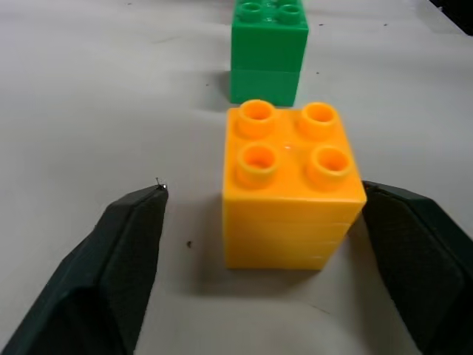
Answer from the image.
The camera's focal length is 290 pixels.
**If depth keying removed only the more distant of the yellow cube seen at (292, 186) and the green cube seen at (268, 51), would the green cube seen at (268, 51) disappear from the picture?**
yes

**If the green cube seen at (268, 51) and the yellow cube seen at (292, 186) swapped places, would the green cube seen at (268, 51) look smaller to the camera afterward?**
no

